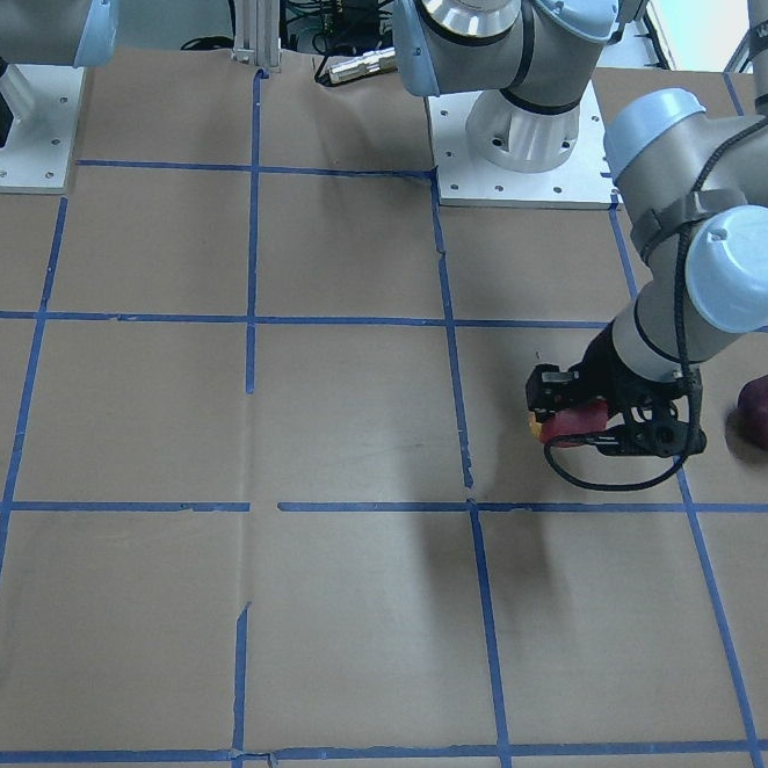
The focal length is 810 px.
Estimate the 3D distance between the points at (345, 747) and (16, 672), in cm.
31.5
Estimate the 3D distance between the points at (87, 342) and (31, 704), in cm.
39.8
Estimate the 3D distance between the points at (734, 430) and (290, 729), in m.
0.590
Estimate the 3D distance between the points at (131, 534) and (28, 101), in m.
0.614
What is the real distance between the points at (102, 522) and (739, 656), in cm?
65.2
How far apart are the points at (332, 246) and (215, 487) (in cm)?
35.9
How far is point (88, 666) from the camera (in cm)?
76.6
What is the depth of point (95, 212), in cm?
103.9
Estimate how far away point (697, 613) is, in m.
0.817
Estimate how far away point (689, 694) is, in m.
0.776
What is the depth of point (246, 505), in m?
0.851
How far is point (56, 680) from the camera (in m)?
0.759
